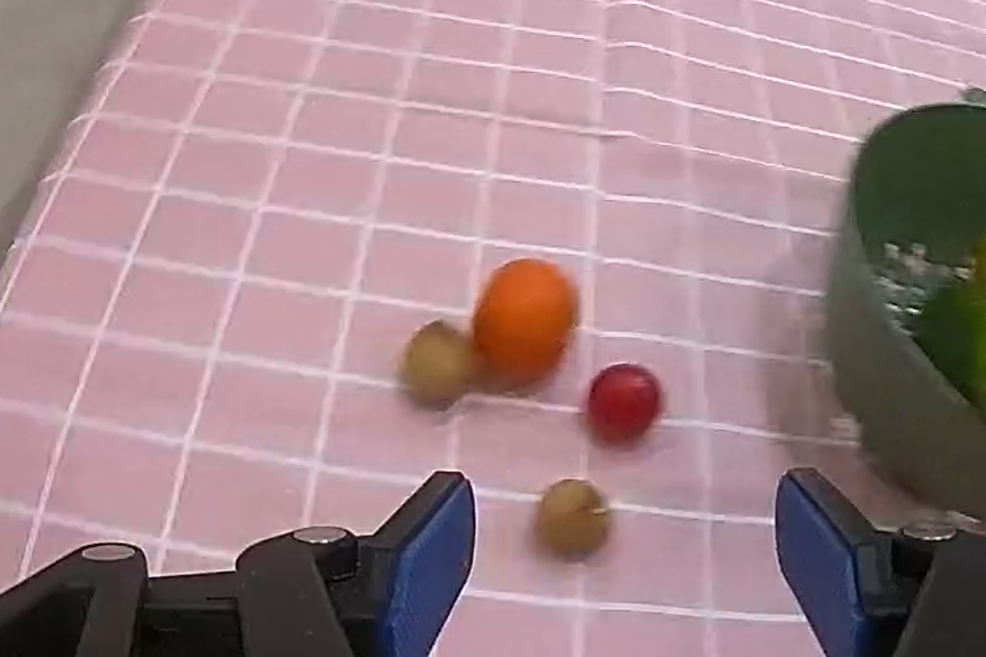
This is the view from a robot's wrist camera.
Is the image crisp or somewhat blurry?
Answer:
Somewhat blurry
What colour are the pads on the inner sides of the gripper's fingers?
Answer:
The pads on the gripper's fingers are blue.
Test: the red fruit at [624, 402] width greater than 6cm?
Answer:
No.
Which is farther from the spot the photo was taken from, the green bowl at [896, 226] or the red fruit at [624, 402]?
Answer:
I think the green bowl.
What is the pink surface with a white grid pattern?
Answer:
A tablecloth
